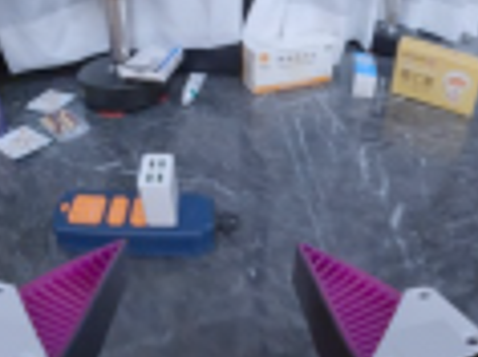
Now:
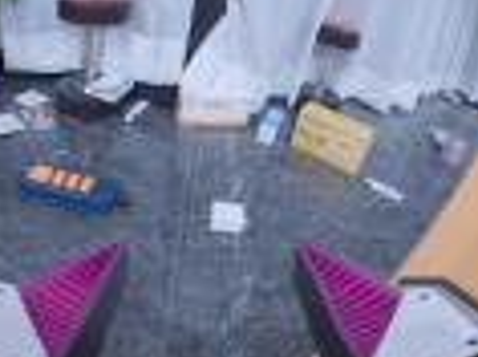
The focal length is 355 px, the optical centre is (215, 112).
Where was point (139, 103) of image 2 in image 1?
[193, 77]
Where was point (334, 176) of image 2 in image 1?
[454, 122]
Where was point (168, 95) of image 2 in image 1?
[229, 58]
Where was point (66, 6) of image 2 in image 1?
out of view
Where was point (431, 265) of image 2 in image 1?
out of view
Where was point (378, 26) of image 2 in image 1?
out of view
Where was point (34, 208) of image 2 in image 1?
hidden
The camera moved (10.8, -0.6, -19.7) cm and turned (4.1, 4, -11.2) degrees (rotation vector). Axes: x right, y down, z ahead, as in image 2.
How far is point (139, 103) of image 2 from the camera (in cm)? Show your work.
Match in image 1: (193, 77)
Lens distortion: small
Corrected for the turn = (193, 77) rotated by (-4.1, -4, 11.2) degrees = (173, 96)
Disparity in x = 173 - 139 = 34 px
Pixels from centre = 173 - 215 = -42 px
Depth = (focal length × move right - pixels from centre × move ahead) / disparity = (355 × 10.8 - (-42) × (-19.7)) / 34 = (3834 - 827.4) / 34 = 3006.6 / 34 = 88.4 cm
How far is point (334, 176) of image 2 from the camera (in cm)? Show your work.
Match in image 1: (454, 122)
Lens distortion: too large to triangulate
Depth ≈ 74.2 cm
